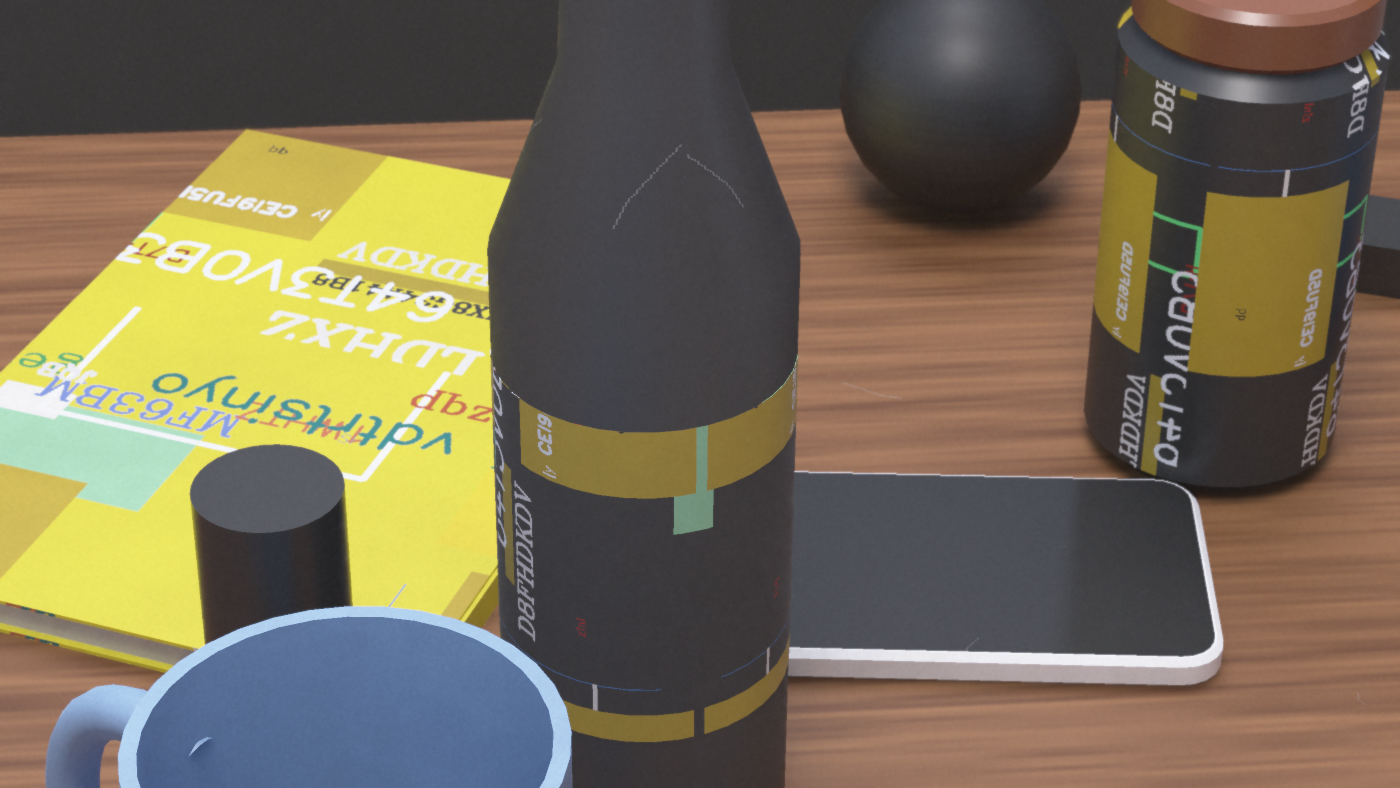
Check whether the spot at (816, 166) lies at a greater depth than the spot at (371, 573).
Answer:
yes
Who is nearer to the camera, the spot at (610, 207) or the spot at (487, 567)? Answer in a sentence.
Answer:
Between the spot at (487, 567) and the spot at (610, 207), the nearer to the camera turns out to be the spot at (610, 207).
How far away from the viewer does the phone at (1000, 580) sit? Answer in a sentence.
Answer:
The camera sees the phone at (1000, 580) at a depth of 28.5 inches.
